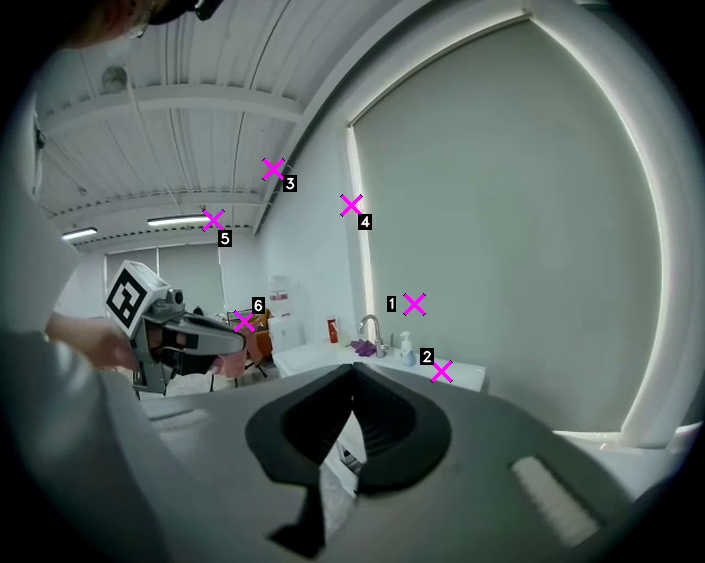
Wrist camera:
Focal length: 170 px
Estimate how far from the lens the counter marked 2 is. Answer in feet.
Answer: 2 feet
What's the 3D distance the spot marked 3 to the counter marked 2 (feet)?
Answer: 10 feet
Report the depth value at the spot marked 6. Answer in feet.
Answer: 11 feet
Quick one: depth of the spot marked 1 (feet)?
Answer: 3 feet
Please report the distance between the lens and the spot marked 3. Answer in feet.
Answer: 7 feet
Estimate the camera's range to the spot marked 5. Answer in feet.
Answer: 11 feet
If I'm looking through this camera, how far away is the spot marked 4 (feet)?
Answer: 4 feet
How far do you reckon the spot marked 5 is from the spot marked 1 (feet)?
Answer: 16 feet
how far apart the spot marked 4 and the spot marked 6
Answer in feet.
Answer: 12 feet
